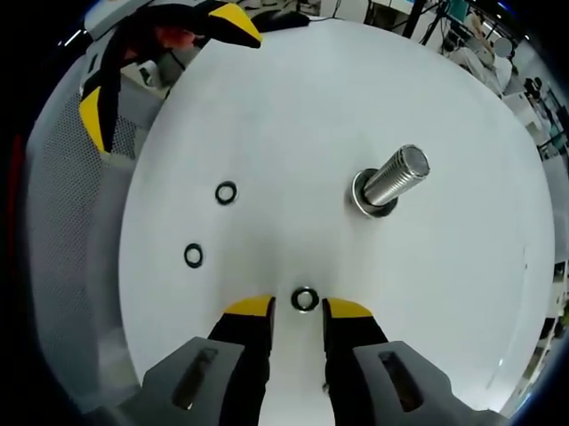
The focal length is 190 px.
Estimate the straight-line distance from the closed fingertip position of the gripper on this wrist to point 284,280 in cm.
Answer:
2.0

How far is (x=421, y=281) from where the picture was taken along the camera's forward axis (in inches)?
4.82

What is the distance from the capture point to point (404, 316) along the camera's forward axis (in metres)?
0.117

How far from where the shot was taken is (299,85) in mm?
161

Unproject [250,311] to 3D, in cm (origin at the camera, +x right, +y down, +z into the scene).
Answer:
(-2.1, 4.7, 8.4)

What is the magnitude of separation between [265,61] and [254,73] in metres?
0.029

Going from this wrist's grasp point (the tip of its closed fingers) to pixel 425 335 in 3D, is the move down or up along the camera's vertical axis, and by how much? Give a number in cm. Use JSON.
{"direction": "down", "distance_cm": 4.4}

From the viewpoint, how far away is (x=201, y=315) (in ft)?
0.395

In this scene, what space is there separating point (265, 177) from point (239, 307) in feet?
0.309

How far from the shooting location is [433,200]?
135 mm

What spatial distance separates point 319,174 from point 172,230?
128 millimetres

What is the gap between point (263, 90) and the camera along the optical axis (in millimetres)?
160

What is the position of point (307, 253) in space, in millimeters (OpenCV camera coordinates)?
(11, 25, 129)

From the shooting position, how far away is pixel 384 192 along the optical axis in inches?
3.87

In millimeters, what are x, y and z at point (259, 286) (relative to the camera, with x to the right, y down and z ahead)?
(-23, 49, 125)

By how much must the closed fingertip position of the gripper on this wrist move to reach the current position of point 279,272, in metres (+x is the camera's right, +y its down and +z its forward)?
(-0.012, -0.024, 0.001)

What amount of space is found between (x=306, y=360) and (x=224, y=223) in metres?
0.123

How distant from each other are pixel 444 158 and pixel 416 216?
8.5cm

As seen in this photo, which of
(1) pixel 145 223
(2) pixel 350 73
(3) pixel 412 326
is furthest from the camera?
(2) pixel 350 73

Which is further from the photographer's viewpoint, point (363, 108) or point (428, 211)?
point (363, 108)

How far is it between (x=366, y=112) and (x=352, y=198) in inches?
3.93

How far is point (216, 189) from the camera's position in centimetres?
13.9

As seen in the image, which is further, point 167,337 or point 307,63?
point 307,63

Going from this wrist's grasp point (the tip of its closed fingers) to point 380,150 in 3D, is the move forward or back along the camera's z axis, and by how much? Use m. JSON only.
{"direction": "forward", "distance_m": 0.019}

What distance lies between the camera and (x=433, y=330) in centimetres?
11.2

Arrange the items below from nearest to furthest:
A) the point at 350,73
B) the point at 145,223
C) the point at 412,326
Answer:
the point at 412,326 → the point at 145,223 → the point at 350,73
